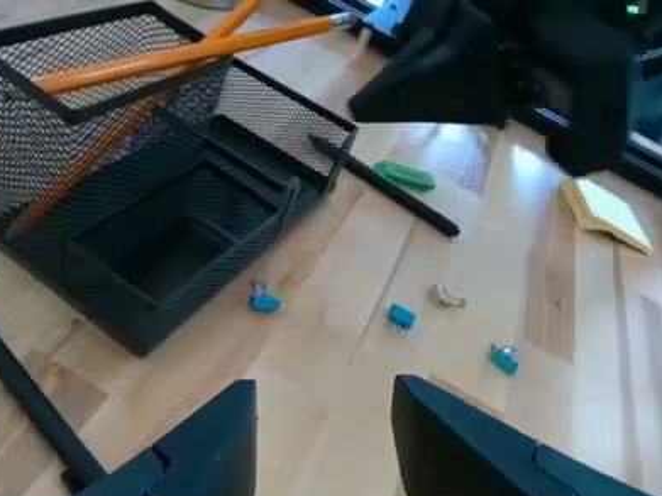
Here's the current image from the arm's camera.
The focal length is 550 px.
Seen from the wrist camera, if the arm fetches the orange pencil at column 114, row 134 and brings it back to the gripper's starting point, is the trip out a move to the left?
yes

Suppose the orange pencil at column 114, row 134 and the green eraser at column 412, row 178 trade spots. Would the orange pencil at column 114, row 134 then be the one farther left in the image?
no

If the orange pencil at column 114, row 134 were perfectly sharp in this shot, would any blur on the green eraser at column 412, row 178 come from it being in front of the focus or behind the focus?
behind the focus

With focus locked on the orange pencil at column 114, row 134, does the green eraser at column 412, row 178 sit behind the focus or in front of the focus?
behind the focus

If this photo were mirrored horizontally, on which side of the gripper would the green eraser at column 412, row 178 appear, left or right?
left

